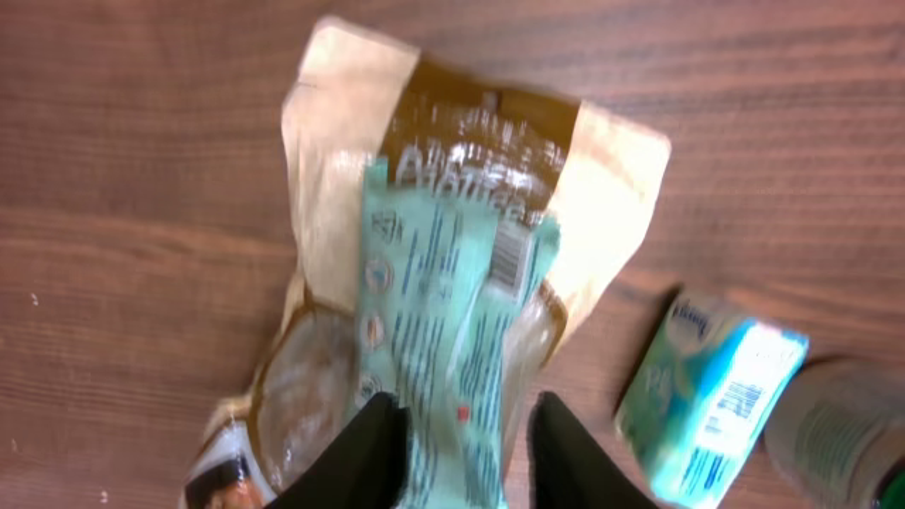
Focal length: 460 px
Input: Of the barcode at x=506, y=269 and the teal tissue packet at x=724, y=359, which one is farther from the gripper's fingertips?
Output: The teal tissue packet.
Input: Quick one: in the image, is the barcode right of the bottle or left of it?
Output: Left.
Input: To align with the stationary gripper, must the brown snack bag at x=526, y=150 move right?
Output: No.
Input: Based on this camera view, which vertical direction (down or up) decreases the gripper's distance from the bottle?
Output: Down.
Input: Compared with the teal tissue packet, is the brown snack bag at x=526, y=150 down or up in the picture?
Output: Up.
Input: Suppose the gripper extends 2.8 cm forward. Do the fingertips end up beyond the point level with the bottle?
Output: No.
